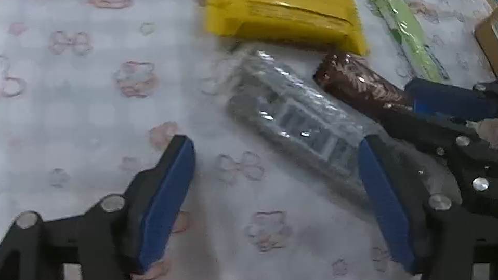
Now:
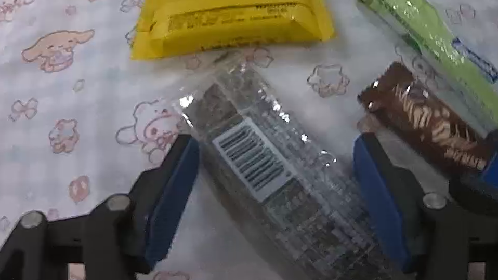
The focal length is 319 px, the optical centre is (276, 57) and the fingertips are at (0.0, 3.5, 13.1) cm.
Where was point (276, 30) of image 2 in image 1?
[331, 38]
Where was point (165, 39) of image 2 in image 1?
[245, 21]
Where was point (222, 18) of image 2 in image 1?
[294, 17]
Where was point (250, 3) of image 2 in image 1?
[312, 10]
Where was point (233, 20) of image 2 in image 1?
[302, 22]
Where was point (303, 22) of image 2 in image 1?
[352, 38]
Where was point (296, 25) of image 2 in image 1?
[346, 39]
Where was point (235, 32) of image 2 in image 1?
[302, 32]
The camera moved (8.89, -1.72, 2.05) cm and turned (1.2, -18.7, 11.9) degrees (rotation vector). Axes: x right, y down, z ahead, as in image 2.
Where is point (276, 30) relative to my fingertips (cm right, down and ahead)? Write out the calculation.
In image 1: (331, 38)
Lens distortion: small
With the camera's turn undone = (331, 38) rotated by (-1.2, 18.7, -11.9) degrees = (443, 19)
Parallax in x = 443 - 276 = 167 px
Pixels from centre = 443 - 276 = 167 px
Depth = (focal length * move right - pixels from centre * move ahead) / parallax = (319 * 8.89 - 167 * 2.05) / 167 = (2835.91 - 342.35) / 167 = 2493.56 / 167 = 14.9 cm
Right of the camera = (x - centre x) * depth / focal length = (276 - 276) * 14.9 / 319 = 0.0 cm
Down from the camera = (y - centre y) * depth / focal length = (30 - 57) * 14.9 / 319 = -1.3 cm
Offset = (right, down, depth) - fingertips = (0.0, -1.3, 14.9) - (0.0, 3.5, 13.1) = (0.0, -4.8, 1.8) cm
Between the fingers? no
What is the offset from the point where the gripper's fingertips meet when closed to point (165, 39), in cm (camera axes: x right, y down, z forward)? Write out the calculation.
In image 1: (245, 21)
Lens distortion: small
With the camera's turn undone = (245, 21) rotated by (-1.2, 18.7, -11.9) degrees = (343, 23)
Parallax in x = 343 - 165 = 178 px
Pixels from centre = 343 - 276 = 67 px
Depth = (focal length * move right - pixels from centre * move ahead) / parallax = (319 * 8.89 - 67 * 2.05) / 178 = (2835.91 - 137.35) / 178 = 2698.56 / 178 = 15.2 cm
Right of the camera ≈ -5.5 cm
Down from the camera ≈ -0.9 cm
Offset = (right, down, depth) - fingertips = (-5.5, -0.9, 15.2) - (0.0, 3.5, 13.1) = (-5.5, -4.4, 2.1) cm
Between the fingers? no
